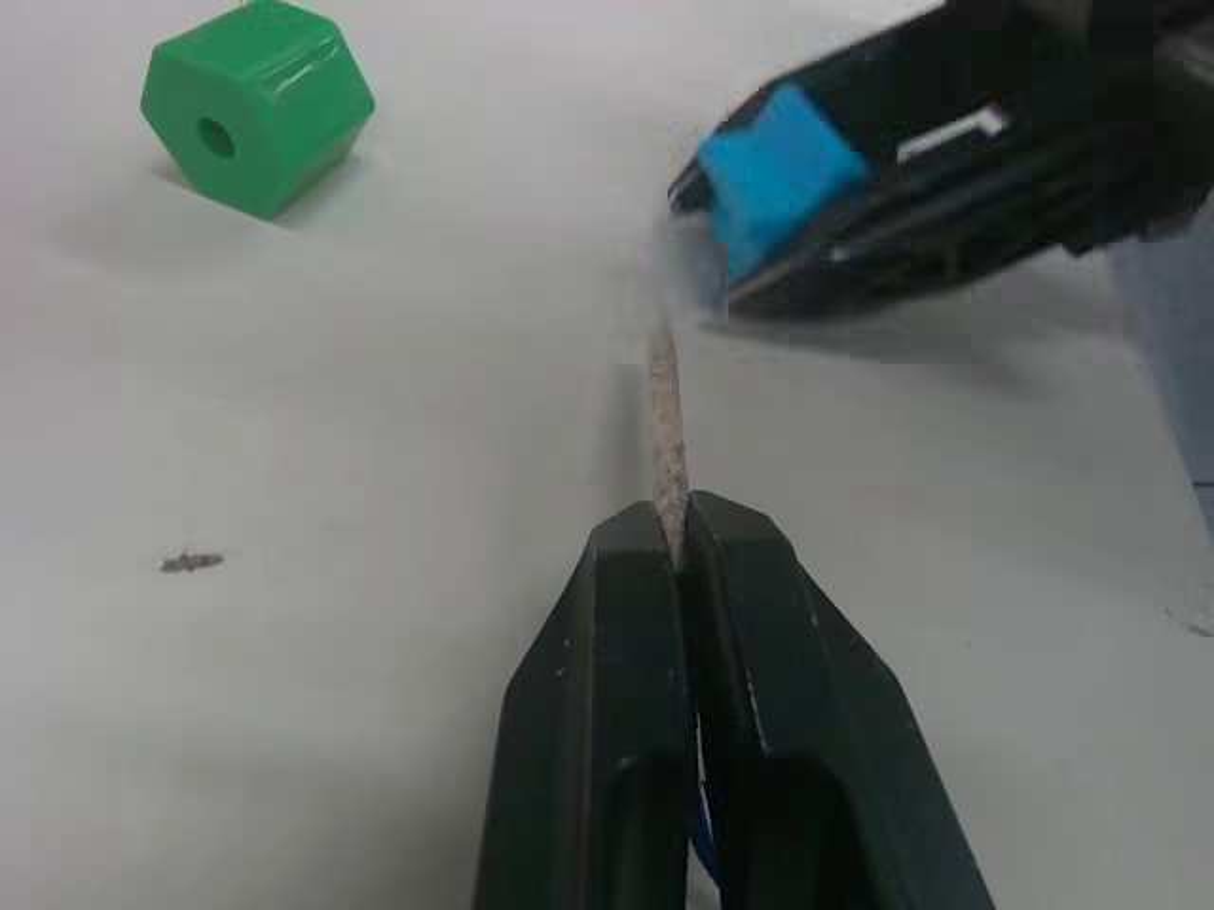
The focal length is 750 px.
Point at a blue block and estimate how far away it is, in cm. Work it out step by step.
Pixel: (778, 169)
Edges: (710, 224), (826, 121)
Size in the image = sqrt((826 - 710)^2 + (224 - 121)^2) = 155 px
Actual size: about 2.8 cm
Distance from the camera = focal length * actual size / size in the image = 750 * 2.8 / 155 = 13.5 cm
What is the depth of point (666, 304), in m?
0.158
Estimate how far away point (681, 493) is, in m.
0.098
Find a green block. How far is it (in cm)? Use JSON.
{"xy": [251, 99], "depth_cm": 12.7}
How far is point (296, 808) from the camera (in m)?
0.090
